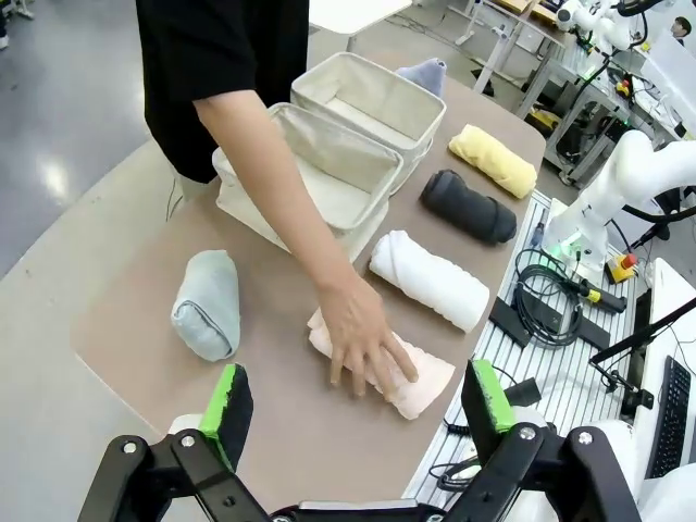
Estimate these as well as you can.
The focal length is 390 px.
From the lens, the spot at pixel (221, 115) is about 47.6 centimeters away.
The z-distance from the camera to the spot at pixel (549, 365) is 86.0 centimeters.
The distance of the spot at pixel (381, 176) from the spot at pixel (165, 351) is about 49.0 centimeters.
